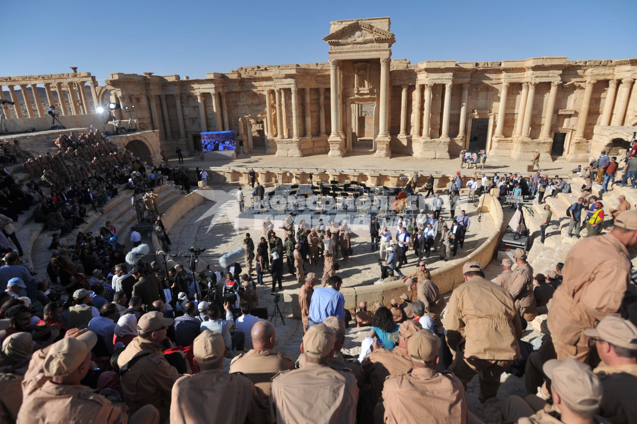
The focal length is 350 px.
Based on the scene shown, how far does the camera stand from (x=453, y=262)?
35.2ft

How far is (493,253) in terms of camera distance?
12.0 m

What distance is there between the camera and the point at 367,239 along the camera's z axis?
571 inches

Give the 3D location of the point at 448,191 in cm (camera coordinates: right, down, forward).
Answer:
(682, -107, 1807)

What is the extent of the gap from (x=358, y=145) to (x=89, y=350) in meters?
31.3

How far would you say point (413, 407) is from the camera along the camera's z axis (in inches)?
99.6

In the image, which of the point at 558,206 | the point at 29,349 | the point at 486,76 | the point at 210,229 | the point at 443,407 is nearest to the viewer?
the point at 443,407

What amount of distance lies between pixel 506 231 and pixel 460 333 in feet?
34.2

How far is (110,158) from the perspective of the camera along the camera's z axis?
2028 centimetres

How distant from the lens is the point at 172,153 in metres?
32.4

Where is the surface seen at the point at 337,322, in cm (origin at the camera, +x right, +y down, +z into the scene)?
(21, 120, 381)

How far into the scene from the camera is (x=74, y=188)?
14.6m

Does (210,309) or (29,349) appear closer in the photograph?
(29,349)

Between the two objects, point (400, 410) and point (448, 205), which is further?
point (448, 205)

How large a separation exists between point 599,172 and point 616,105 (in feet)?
41.9

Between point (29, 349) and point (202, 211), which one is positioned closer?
point (29, 349)

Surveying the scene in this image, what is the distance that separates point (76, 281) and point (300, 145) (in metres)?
21.8

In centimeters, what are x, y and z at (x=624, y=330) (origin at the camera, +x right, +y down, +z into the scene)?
(214, 83, 238)

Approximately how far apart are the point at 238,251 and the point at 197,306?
4.99ft

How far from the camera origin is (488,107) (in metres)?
25.9

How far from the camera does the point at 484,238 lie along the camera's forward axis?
13.8 m

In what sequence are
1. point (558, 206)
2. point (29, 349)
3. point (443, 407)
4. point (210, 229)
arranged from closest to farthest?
point (443, 407), point (29, 349), point (558, 206), point (210, 229)

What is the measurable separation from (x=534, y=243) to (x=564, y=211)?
8.15ft
